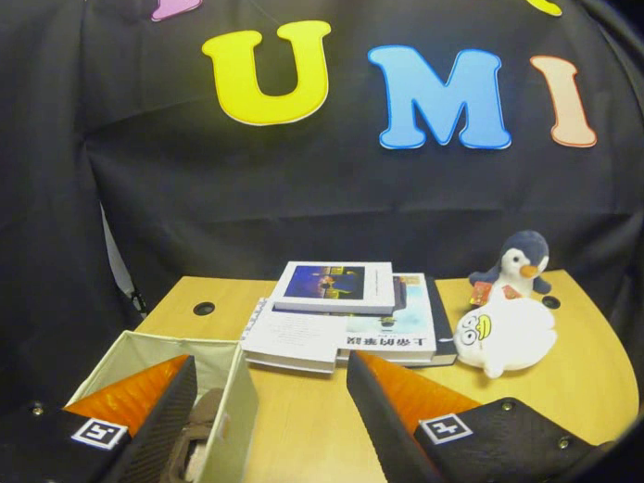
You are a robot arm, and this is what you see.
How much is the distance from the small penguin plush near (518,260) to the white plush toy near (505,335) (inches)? I'd say 6.5 in.
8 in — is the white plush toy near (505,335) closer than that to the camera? nope
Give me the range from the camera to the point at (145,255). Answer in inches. Close to 35.8 in.
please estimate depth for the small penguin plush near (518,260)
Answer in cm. 49.7 cm or so.
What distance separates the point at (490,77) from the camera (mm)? Maybe 571 mm.
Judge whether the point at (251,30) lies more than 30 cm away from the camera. yep
